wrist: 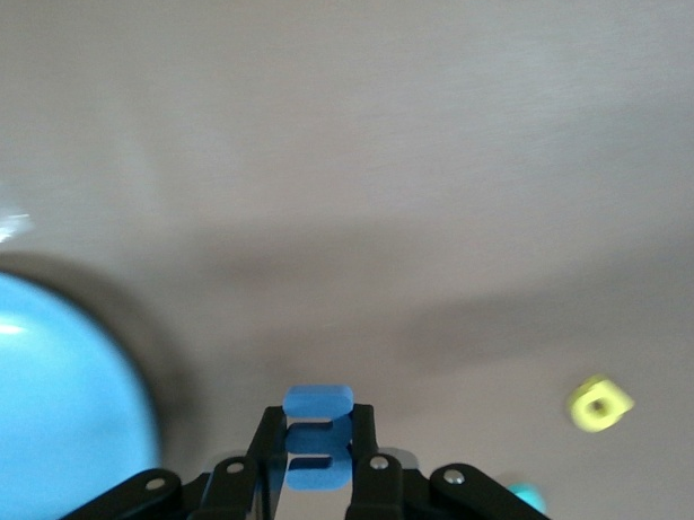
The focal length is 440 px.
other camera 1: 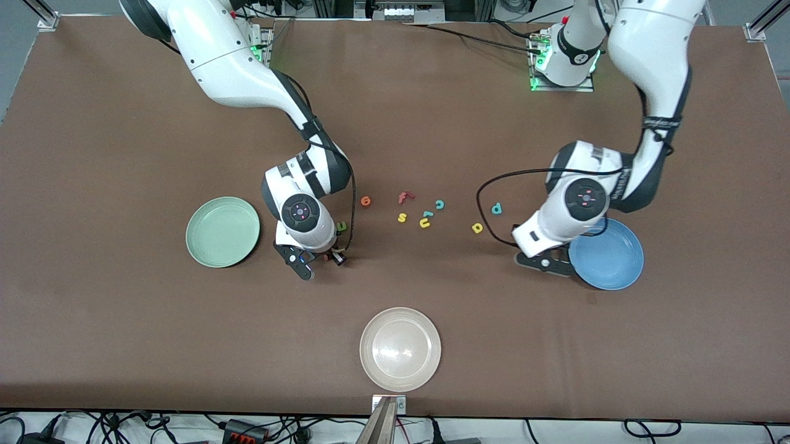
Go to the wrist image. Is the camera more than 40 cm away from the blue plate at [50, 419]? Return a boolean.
false

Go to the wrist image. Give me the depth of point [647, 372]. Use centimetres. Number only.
23

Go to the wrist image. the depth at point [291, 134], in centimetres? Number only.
22

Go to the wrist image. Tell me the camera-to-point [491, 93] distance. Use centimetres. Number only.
21

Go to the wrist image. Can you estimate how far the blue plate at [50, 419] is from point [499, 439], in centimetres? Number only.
26

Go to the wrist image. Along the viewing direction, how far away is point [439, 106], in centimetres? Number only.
21

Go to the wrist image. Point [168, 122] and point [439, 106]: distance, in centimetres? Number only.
14

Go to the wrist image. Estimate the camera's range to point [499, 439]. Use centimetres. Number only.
24

